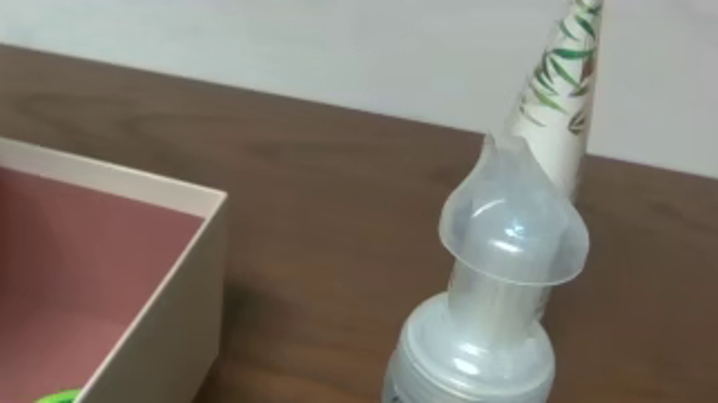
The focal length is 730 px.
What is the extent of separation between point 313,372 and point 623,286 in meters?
0.21

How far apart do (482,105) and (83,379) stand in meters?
0.39

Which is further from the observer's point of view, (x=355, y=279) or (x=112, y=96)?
(x=112, y=96)

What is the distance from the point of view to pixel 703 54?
55.5 centimetres

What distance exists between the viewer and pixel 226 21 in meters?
0.59

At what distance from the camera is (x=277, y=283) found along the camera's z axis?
0.40m

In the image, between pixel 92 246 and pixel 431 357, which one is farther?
pixel 92 246

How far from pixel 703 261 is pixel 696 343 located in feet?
0.32

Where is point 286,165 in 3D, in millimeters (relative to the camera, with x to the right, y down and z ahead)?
(-53, -25, 521)

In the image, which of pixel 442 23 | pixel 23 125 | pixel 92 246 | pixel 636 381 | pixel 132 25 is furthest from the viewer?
pixel 132 25

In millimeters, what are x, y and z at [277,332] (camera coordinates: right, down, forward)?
(-42, 68, 369)

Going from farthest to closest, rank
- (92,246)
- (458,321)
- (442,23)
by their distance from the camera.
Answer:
(442,23) → (92,246) → (458,321)

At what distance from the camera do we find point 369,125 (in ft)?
1.95

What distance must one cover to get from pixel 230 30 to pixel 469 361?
480mm

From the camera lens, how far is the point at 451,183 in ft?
1.75

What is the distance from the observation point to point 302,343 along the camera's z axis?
0.36 metres

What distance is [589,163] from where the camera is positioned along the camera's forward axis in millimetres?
598

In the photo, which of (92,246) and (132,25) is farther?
(132,25)

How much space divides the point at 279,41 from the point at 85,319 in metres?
0.32

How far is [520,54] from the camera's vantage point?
1.881 feet

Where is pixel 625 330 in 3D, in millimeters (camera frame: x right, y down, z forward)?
(151, 74, 415)

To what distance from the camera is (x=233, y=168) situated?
506 millimetres

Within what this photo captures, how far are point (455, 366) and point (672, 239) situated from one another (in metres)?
0.40
